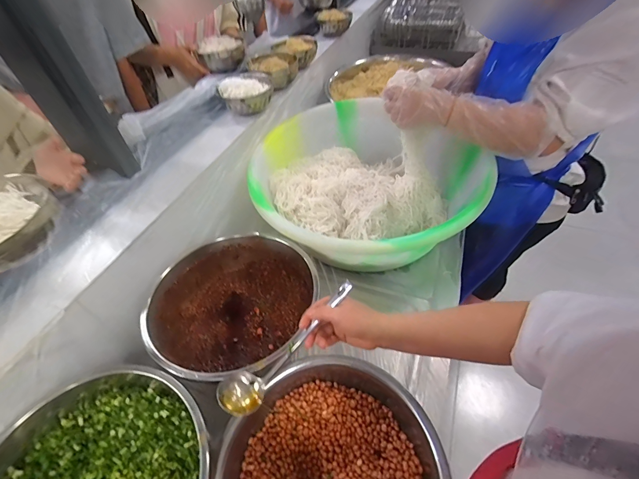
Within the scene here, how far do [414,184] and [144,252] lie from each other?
0.68 meters

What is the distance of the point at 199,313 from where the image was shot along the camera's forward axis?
744 millimetres

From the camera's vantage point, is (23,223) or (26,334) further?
(26,334)

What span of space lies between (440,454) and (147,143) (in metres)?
0.89

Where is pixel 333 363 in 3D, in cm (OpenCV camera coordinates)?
(2.5, 22.5, 57.7)

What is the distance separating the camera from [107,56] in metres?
0.92

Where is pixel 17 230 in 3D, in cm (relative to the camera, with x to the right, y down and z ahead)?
(-42.7, -1.2, 44.9)

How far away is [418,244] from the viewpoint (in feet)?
2.12

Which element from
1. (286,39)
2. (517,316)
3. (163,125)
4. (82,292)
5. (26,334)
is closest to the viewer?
(517,316)

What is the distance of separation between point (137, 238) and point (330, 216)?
0.43 m

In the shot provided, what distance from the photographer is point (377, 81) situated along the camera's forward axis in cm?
133.1

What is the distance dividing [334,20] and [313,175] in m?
0.82

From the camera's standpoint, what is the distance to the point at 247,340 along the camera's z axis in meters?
0.69

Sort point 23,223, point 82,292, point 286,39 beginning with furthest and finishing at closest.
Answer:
point 286,39 → point 82,292 → point 23,223

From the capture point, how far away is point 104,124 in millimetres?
664

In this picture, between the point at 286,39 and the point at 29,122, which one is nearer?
the point at 29,122

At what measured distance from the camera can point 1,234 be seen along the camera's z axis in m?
0.44

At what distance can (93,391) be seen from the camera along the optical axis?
583 mm

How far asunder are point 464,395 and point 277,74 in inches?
53.96

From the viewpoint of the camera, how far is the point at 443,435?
3.964ft

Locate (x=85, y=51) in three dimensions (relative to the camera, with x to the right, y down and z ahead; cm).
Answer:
(-63.7, -51.3, 86.6)

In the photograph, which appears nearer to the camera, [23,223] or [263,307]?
[23,223]

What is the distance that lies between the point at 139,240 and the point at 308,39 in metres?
0.94
